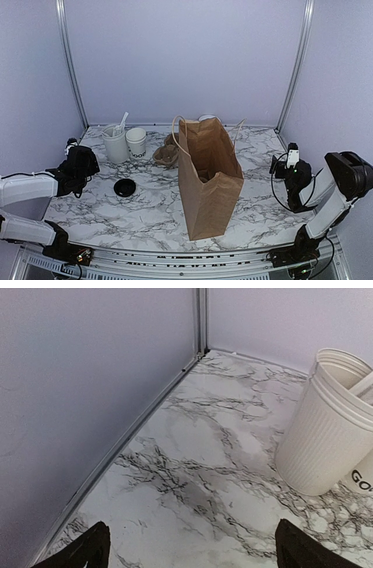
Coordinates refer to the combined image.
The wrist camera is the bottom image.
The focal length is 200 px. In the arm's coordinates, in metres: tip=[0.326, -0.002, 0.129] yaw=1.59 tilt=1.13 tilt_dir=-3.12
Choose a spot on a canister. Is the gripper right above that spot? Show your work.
Canister: at (326, 434)
Spot straight below the gripper: (194, 553)
Offset right in the picture: about 0.126 m
Offset up in the picture: about 0.077 m
Picture right, in the arm's axes = (cos(yaw), sin(yaw)) = (cos(1.59), sin(1.59)) = (-0.019, 1.000)
Picture up, in the arm's axes = (-sin(yaw), cos(yaw)) = (-1.000, -0.019)
Move = offset right * picture right + offset up * picture up = 0.126 * (-0.019, 1.000) + 0.077 * (-1.000, -0.019) = (-0.079, 0.125) m
Target = tip + move = (0.326, -0.002) + (-0.079, 0.125) = (0.247, 0.123) m
Distance to move = sqrt((-0.079)^2 + 0.125^2) = 0.148 m
Lined up (within 0.02 m)? 0.148 >= 0.02, so no
